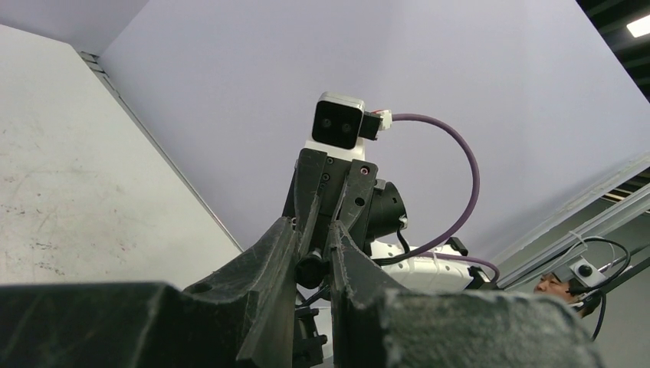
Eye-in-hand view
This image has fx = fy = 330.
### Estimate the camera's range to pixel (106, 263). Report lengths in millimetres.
466 mm

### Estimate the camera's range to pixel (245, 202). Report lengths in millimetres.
826 mm

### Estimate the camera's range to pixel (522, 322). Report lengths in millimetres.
31 mm

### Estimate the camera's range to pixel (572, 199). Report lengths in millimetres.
728 mm

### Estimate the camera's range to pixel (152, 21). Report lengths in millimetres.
799 mm

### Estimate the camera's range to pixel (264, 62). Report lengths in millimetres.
770 mm

